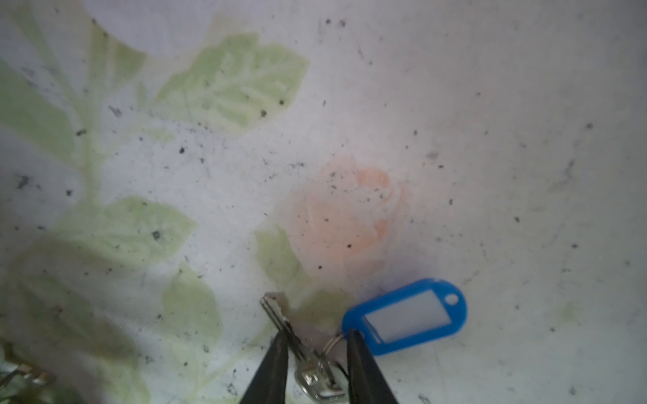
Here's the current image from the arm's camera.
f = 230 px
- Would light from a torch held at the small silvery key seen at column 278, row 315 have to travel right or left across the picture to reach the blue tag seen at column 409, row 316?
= right
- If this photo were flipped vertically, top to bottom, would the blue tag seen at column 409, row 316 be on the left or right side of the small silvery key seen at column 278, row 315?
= right
